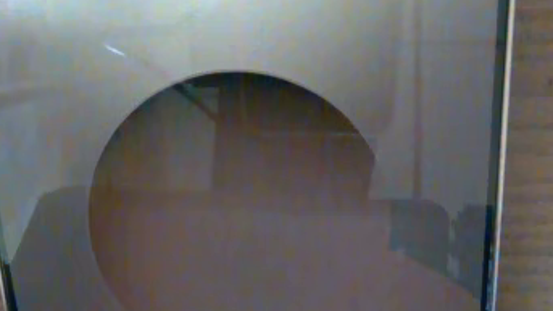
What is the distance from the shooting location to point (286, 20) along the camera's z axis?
0.081 meters

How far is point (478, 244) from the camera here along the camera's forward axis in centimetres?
8.9

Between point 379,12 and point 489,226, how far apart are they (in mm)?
40

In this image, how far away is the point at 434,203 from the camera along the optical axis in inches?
3.44

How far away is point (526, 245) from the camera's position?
9.1 centimetres

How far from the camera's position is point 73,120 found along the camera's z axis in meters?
0.084

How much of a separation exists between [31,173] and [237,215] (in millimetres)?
35

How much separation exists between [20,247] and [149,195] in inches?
0.98

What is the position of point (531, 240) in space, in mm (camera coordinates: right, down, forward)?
(44, 15, 90)

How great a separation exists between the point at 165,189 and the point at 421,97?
44 millimetres

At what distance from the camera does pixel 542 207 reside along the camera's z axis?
0.089 metres

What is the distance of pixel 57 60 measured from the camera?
0.082 meters

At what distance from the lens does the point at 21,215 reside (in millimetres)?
86

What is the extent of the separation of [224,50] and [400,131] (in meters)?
0.030

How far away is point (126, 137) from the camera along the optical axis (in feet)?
0.276

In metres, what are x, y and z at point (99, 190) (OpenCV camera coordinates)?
(-0.029, 0.006, 0.086)

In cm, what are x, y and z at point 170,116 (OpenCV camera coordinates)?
(-1.7, -0.6, 8.4)
